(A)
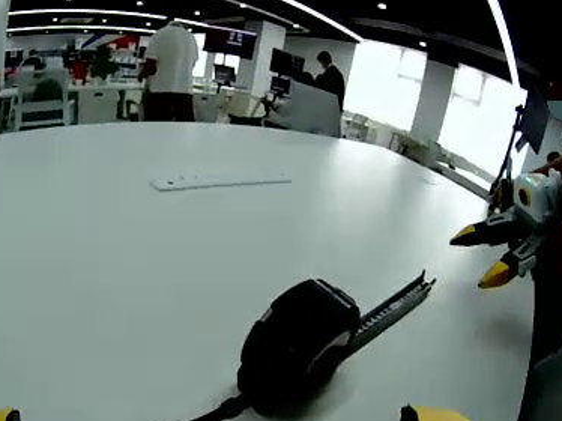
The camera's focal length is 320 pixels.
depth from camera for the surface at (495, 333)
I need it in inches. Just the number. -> 14.1
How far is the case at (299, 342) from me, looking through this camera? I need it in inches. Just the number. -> 6.9
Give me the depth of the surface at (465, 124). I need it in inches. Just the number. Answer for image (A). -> 190.6
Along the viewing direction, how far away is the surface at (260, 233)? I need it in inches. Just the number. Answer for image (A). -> 17.0
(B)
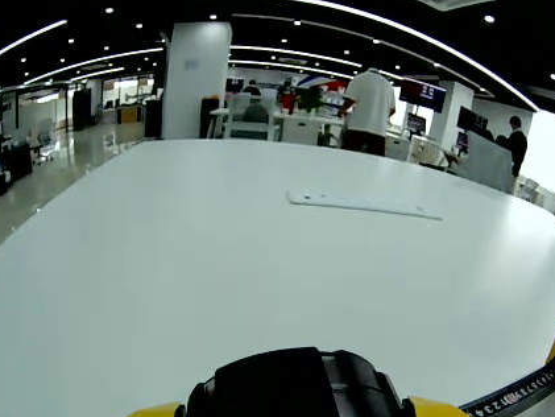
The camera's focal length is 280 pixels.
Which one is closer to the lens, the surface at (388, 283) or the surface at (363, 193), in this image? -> surface at (388, 283)
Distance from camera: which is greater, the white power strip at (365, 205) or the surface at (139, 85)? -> surface at (139, 85)
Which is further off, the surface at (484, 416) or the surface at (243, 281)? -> surface at (243, 281)
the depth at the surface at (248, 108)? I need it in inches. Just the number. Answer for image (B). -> 119.5
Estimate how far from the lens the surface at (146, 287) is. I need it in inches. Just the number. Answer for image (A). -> 10.7
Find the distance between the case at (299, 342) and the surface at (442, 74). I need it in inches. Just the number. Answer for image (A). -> 247.0
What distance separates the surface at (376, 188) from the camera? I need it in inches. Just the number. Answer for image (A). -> 34.2
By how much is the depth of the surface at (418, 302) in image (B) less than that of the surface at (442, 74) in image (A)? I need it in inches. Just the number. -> 187.3
